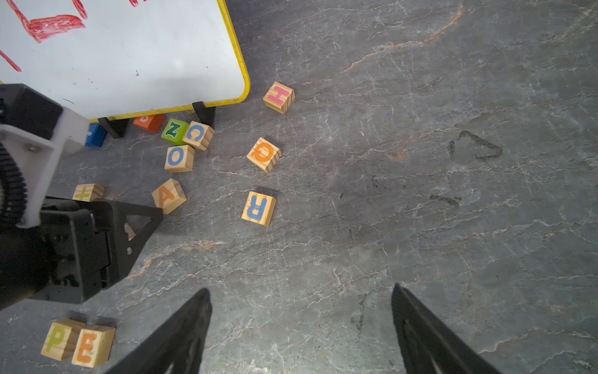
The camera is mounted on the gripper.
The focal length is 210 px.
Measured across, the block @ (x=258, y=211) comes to 32 mm.
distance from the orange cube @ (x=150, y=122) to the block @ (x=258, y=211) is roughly 209 mm
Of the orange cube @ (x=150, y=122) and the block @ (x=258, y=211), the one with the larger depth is the orange cube.
